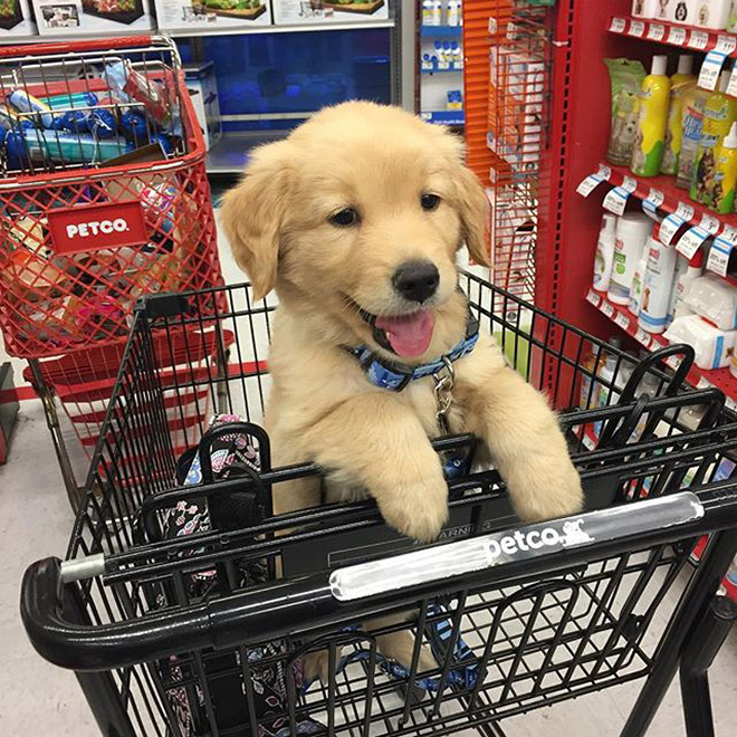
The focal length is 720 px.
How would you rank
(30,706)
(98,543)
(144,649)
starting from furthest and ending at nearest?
1. (30,706)
2. (98,543)
3. (144,649)

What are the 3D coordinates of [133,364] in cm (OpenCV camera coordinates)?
(-38, -1, 116)

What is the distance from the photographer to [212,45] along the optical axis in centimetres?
500

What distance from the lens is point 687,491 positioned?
2.27 feet

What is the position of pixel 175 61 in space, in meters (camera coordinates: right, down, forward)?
(-0.50, -0.79, 1.86)

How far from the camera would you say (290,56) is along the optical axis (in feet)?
16.6

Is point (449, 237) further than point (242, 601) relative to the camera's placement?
Yes

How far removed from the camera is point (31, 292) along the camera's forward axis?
5.52 ft

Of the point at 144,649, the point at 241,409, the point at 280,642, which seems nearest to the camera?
the point at 144,649

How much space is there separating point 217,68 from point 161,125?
3428mm

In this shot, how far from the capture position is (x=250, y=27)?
420 cm

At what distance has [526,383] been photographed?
41.3 inches

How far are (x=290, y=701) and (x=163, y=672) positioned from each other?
0.45 feet

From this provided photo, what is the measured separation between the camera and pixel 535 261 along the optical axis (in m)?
2.26

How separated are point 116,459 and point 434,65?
405cm

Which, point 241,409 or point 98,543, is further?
point 241,409

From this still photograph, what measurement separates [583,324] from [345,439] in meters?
1.55

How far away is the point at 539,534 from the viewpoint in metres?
0.66

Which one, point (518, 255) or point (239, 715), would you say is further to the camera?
point (518, 255)

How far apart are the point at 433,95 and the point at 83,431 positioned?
125 inches

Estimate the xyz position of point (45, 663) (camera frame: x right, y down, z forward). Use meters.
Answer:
(-0.72, 0.66, 1.60)

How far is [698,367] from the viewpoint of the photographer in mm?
1705

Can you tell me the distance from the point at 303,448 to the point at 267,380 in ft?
5.33
